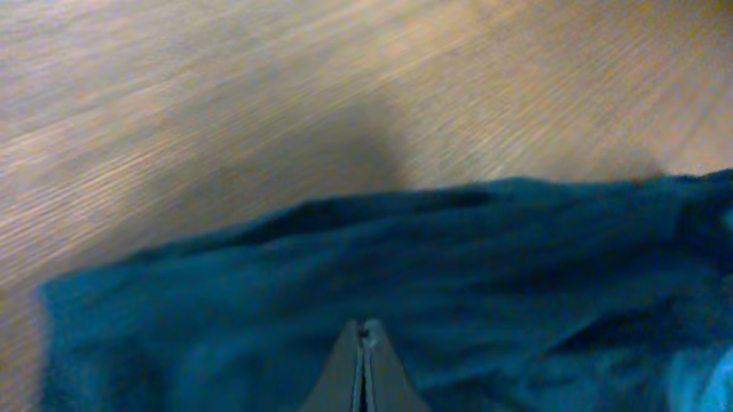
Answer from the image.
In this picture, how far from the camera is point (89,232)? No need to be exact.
~17 centimeters.

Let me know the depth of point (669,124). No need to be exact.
~35 centimeters.

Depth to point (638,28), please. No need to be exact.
~39 centimeters.

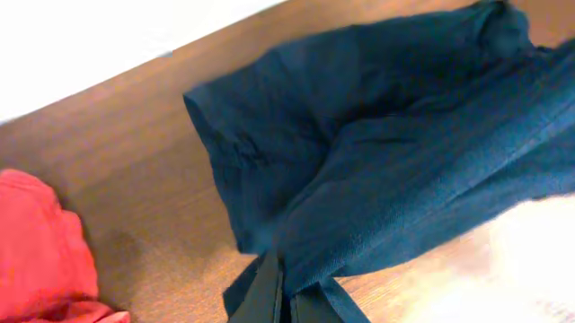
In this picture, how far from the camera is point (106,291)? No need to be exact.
~34 centimeters.

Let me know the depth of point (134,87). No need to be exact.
~42 centimeters.

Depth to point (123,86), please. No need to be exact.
~42 centimeters.

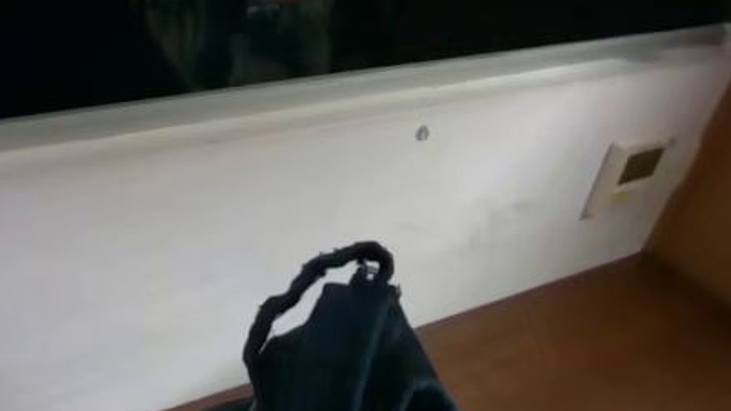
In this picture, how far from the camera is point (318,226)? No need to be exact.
~62 centimeters.

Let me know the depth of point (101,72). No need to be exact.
~47 centimeters.

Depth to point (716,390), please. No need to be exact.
~79 centimeters.

